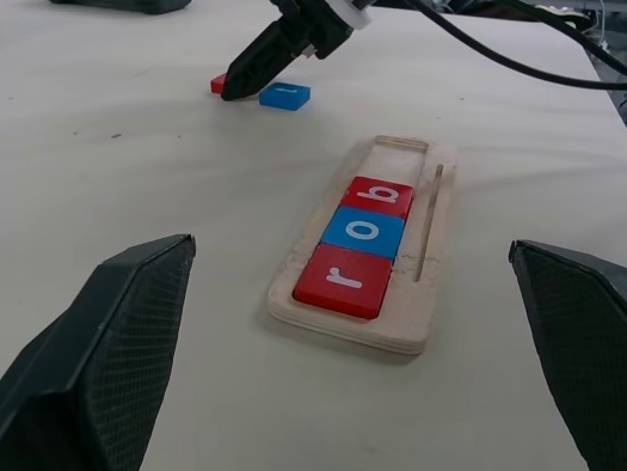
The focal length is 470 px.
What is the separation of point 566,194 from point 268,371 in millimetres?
214

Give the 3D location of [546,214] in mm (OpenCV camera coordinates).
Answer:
(131, -12, 262)

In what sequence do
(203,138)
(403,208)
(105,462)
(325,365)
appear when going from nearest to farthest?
1. (105,462)
2. (325,365)
3. (403,208)
4. (203,138)

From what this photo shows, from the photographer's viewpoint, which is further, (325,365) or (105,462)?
(325,365)

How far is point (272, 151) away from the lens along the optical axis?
317mm

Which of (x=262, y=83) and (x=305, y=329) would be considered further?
(x=262, y=83)

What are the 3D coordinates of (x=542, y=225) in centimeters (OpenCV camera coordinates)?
(12.5, -0.6, 25.4)

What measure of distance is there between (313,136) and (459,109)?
0.130m

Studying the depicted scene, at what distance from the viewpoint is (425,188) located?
10.75 inches

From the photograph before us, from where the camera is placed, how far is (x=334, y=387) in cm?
17.2

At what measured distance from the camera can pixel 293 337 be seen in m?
0.191

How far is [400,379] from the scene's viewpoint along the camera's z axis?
0.570ft

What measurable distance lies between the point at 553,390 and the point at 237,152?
0.260m

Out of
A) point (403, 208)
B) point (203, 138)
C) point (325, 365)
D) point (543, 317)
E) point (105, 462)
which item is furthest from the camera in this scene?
point (203, 138)

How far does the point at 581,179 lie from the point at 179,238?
287 mm

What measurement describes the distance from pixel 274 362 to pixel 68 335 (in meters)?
0.124

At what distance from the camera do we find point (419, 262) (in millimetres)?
219

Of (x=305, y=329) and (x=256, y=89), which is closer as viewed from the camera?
(x=305, y=329)

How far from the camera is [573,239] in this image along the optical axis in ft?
0.800

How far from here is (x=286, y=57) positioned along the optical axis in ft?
1.157

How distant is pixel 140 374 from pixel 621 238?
260 mm

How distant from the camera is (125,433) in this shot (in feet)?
0.228

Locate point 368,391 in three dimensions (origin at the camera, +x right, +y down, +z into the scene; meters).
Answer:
(0.020, 0.056, 0.170)
